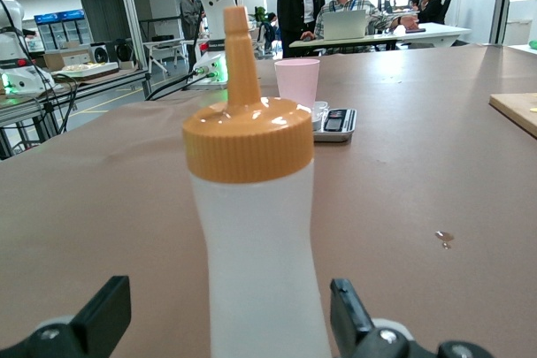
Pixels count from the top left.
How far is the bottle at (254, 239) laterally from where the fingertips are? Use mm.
10 to the right

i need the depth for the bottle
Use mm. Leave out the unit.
132

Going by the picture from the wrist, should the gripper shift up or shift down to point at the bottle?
up

